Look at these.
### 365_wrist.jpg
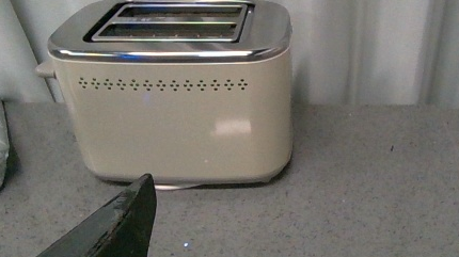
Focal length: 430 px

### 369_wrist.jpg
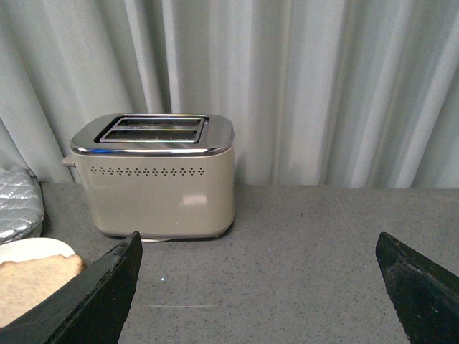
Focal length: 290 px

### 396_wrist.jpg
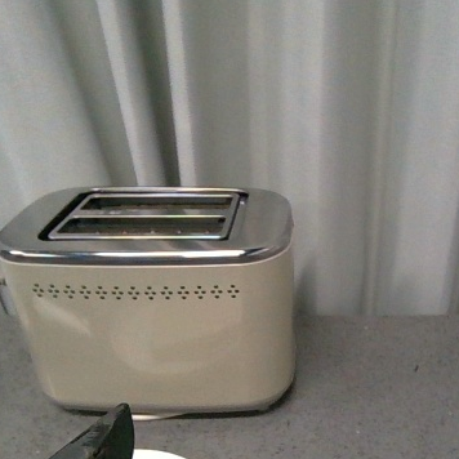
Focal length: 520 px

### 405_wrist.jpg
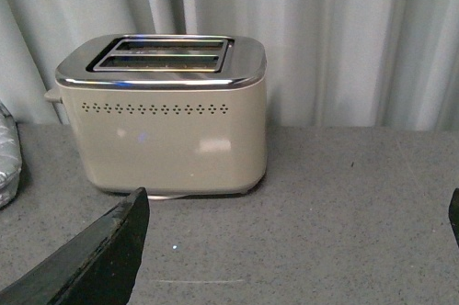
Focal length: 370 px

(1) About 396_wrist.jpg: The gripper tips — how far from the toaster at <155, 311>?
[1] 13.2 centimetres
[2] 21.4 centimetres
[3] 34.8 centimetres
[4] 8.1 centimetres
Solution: 3
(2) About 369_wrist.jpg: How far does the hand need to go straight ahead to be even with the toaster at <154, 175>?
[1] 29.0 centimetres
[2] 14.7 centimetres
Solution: 1
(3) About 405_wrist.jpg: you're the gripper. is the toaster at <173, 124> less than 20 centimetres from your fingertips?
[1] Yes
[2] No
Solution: 2
